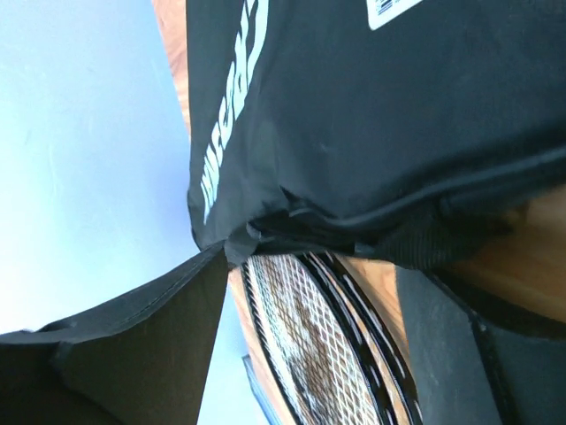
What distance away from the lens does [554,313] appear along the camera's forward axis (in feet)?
0.305

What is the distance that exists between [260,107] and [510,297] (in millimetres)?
130

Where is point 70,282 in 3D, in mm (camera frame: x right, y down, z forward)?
(-303, 101, 567)

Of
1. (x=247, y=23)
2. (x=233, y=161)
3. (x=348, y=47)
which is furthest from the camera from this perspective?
(x=233, y=161)

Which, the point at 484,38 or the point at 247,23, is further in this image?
the point at 247,23

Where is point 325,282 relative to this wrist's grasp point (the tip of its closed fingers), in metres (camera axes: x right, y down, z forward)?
(0.017, 0.020, 0.049)

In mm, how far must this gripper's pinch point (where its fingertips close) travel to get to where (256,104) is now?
79

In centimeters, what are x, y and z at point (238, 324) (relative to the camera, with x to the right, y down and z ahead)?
(-7.8, 20.0, 68.7)

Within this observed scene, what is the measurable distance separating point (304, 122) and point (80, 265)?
1.737 ft

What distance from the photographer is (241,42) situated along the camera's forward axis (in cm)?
19.6

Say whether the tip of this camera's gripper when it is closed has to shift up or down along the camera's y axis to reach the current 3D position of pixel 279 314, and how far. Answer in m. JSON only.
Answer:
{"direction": "down", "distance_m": 0.062}

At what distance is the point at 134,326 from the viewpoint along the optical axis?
0.077 m

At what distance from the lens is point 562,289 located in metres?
0.089

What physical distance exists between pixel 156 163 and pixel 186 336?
1.636 feet

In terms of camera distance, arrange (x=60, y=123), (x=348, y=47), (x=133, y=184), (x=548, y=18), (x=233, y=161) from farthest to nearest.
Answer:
1. (x=133, y=184)
2. (x=60, y=123)
3. (x=233, y=161)
4. (x=348, y=47)
5. (x=548, y=18)

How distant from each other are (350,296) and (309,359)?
95mm

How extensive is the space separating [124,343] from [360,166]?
7.6 centimetres

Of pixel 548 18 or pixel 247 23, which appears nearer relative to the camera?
pixel 548 18

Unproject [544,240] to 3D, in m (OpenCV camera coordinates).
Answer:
(0.065, 0.007, 0.090)

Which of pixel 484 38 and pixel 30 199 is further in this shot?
pixel 30 199

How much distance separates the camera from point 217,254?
0.465 ft

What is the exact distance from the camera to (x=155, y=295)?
97mm

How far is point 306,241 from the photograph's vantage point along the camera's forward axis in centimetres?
13.9

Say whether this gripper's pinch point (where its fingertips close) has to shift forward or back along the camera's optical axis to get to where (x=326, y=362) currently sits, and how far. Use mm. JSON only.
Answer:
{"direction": "forward", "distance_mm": 78}

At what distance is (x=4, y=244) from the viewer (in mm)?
525

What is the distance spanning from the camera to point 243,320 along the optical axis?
574mm
